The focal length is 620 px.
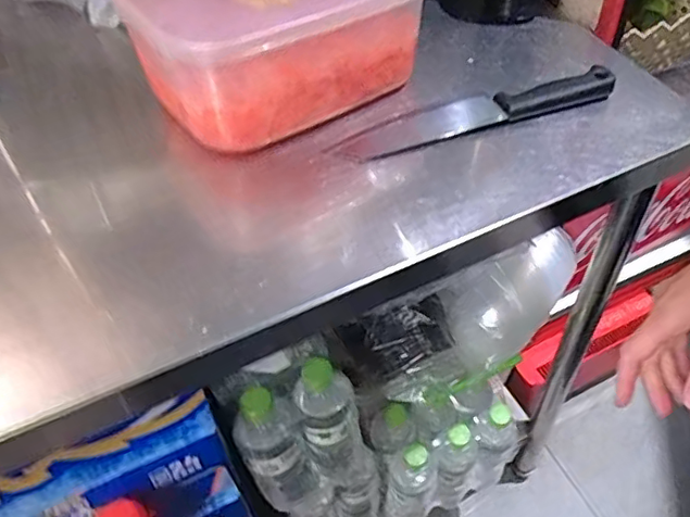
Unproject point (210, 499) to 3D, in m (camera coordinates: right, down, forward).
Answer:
(-0.124, 0.228, 0.625)

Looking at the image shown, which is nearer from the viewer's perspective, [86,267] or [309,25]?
[309,25]

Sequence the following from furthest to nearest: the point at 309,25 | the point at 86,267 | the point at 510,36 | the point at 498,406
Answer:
the point at 498,406, the point at 86,267, the point at 510,36, the point at 309,25

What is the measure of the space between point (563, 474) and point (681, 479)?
0.742 ft

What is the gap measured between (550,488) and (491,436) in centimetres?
37.0

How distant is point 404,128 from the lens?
50.8 centimetres

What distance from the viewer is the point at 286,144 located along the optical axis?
50.0 cm

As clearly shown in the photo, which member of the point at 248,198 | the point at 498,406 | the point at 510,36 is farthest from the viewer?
the point at 498,406

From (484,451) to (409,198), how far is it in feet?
1.667

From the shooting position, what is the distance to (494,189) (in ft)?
1.507

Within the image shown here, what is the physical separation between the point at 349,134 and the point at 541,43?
0.243 meters

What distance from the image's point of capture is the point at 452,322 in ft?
2.461

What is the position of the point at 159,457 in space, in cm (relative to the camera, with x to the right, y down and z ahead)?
(-14.6, 16.1, 53.7)

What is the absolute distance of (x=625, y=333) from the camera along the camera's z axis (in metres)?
1.140

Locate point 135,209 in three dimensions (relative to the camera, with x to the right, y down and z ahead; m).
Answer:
(-0.213, -0.053, 0.684)

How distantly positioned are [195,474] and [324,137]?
31.9 centimetres

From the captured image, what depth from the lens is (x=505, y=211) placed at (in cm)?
44.6

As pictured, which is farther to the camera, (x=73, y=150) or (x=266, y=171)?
(x=73, y=150)

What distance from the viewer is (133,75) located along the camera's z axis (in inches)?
24.64

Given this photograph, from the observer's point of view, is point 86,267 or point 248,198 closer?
point 248,198

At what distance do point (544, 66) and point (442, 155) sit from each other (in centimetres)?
16.1

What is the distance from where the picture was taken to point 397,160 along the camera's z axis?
1.595 feet

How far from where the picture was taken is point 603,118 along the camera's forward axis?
509mm
